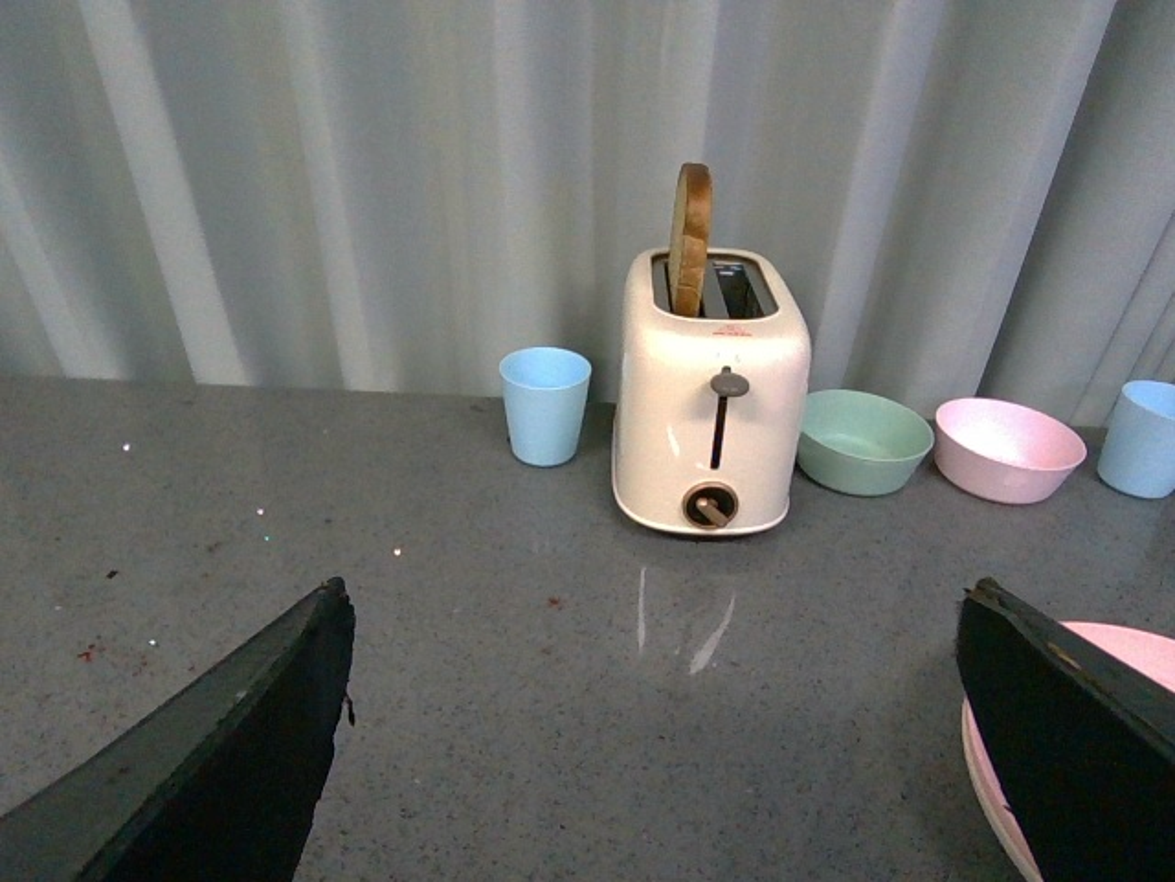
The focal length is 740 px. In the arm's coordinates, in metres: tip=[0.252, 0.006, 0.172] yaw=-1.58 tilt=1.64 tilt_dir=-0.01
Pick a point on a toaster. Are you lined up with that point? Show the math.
Toaster: at (713, 414)
Spot straight below the gripper: below the image
Offset right in the image: about 0.080 m
Offset up in the image: about 0.372 m
Image right, in the arm's axes = (cos(yaw), sin(yaw)) = (cos(-1.58), sin(-1.58)) = (-0.009, -1.000)
Image up, in the arm's axes = (-sin(yaw), cos(yaw)) = (1.000, -0.009)
Move = offset right * image right + offset up * image up = 0.080 * (-0.009, -1.000) + 0.372 * (1.000, -0.009) = (0.371, -0.083) m
New position = tip + move = (0.252, 0.006) + (0.371, -0.083) = (0.623, -0.077) m
Distance to move = sqrt(0.371^2 + (-0.083)^2) = 0.380 m
Lined up (within 0.02 m)? 0.380 >= 0.02, so no
